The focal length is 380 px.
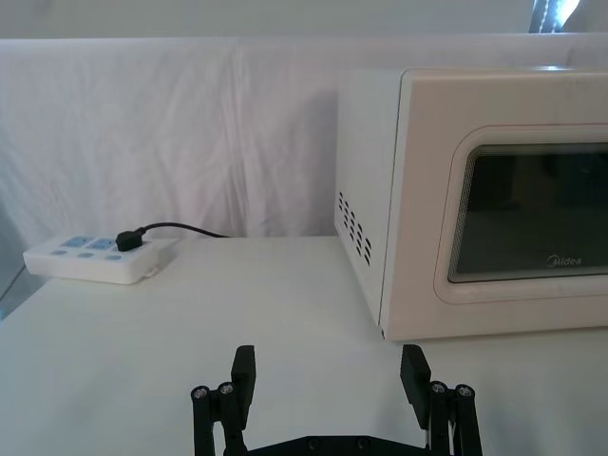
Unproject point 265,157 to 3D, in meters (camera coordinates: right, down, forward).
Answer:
(-0.071, -0.120, 0.639)

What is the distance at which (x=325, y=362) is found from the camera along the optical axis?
0.35 metres

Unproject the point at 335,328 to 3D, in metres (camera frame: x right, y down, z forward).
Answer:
(0.030, 0.108, 0.403)

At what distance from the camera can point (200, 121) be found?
0.61 metres

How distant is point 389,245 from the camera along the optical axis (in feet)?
1.08

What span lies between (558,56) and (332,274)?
0.50 metres

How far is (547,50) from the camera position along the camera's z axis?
0.59 m

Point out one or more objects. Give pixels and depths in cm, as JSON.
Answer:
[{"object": "white power strip", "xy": [93, 262], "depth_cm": 48.6}, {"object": "cream microwave door", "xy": [532, 223], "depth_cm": 33.7}]

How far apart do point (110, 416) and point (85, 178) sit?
0.47m

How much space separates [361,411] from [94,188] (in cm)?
58.3

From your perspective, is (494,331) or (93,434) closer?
(93,434)

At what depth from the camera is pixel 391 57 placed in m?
0.59

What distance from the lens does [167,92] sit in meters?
0.60

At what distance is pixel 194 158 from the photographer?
636mm

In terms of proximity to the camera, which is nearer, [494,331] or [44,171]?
[494,331]

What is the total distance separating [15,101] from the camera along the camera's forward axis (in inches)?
23.46

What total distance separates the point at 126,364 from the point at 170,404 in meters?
0.07

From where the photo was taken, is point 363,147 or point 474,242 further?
point 363,147
